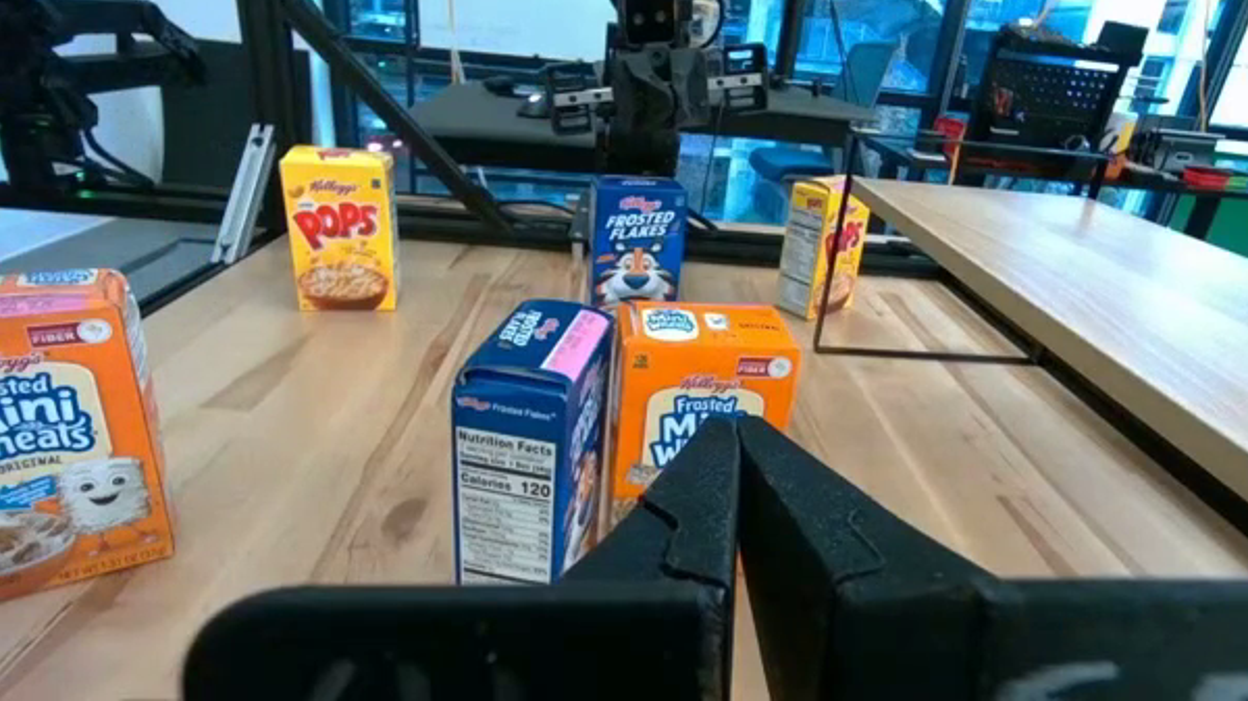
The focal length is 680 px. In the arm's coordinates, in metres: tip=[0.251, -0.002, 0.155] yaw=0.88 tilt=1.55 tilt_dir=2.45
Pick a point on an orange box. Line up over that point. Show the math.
Orange box: pixel (84, 506)
Where the gripper would land: below the picture
Error right in the picture ≈ -0.238 m
Error up in the picture ≈ 0.129 m
Picture right, in the arm's axes = (cos(yaw), sin(yaw)) = (cos(0.88), sin(0.88)) = (0.637, 0.771)
Picture up, in the arm's axes = (-sin(yaw), cos(yaw)) = (-0.771, 0.637)
Move = error right · picture right + error up · picture up = -0.238 · (0.637, 0.771) + 0.129 · (-0.771, 0.637) = (-0.251, -0.101) m
New position = tip + move = (0.251, -0.002) + (-0.251, -0.101) = (0.000, -0.103) m
Distance to move = √((-0.251)² + (-0.101)²) = 0.271 m
Lined up already (within 0.02 m)? 0.271 ≥ 0.02, so no
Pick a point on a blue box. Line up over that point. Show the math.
Blue box: pixel (637, 204)
Where the gripper would land: below the picture
Error right in the picture ≈ -0.035 m
Error up in the picture ≈ 0.430 m
Picture right, in the arm's axes = (cos(yaw), sin(yaw)) = (cos(0.88), sin(0.88)) = (0.637, 0.771)
Picture up, in the arm's axes = (-sin(yaw), cos(yaw)) = (-0.771, 0.637)
Move = error right · picture right + error up · picture up = -0.035 · (0.637, 0.771) + 0.430 · (-0.771, 0.637) = (-0.354, 0.247) m
New position = tip + move = (0.251, -0.002) + (-0.354, 0.247) = (-0.103, 0.245) m
Distance to move = √((-0.354)² + 0.247²) = 0.432 m
Lined up already (within 0.02 m)? 0.432 ≥ 0.02, so no
